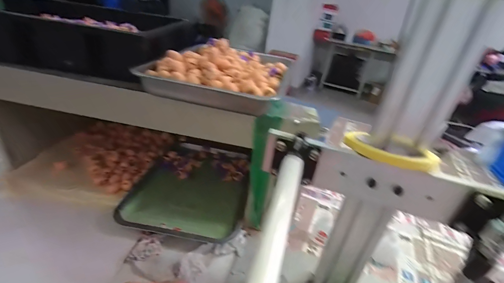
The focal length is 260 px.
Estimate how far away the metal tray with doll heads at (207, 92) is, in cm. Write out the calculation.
Endpoints: (133, 67), (282, 96)
True span ≈ 31.3 cm
Span in the image = sqrt((282 - 133)^2 + (96 - 67)^2) = 152 px
Distance from the camera = focal length * true span / span in the image = 260 * 31.3 / 152 = 53.5 cm
